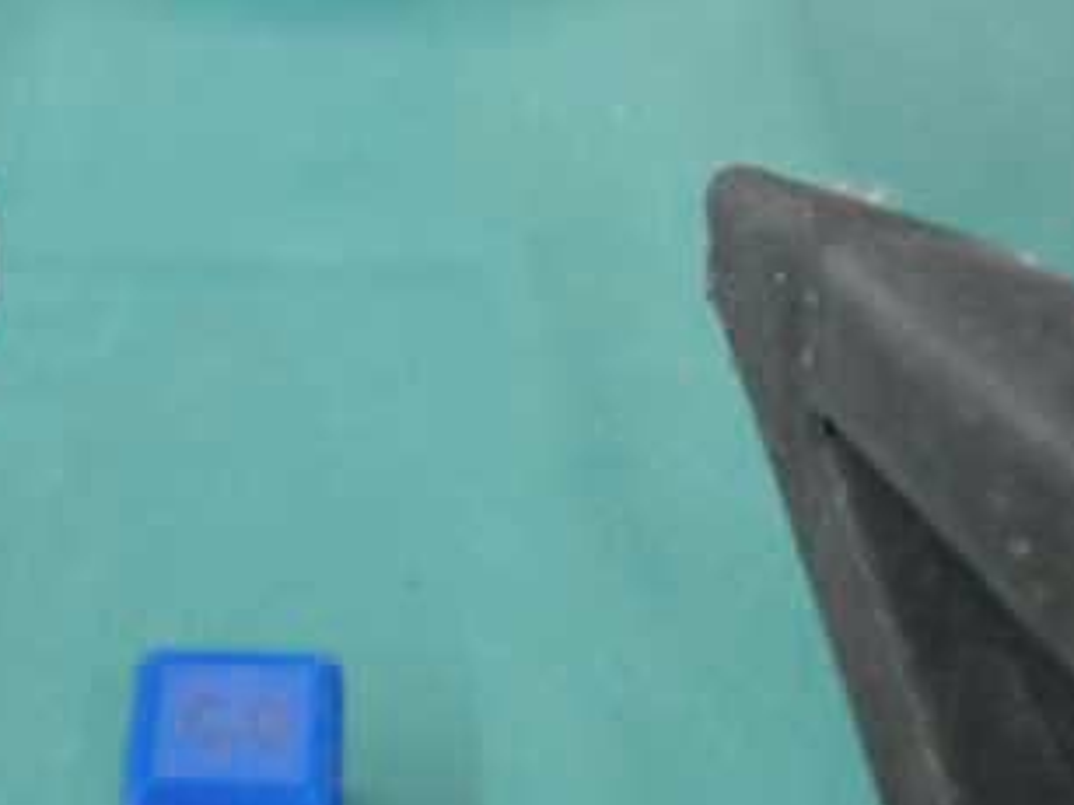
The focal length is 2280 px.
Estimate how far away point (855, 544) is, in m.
0.140
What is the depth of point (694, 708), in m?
0.478
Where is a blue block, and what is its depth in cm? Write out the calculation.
Pixel: (239, 733)
Edges: (127, 770), (341, 770)
Apparent size = 341 - 127 = 214 px
Actual size ~ 3.8 cm
Depth = focal length * actual size / apparent size = 2280 * 3.8 / 214 = 40.5 cm
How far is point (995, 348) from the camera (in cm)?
11.7
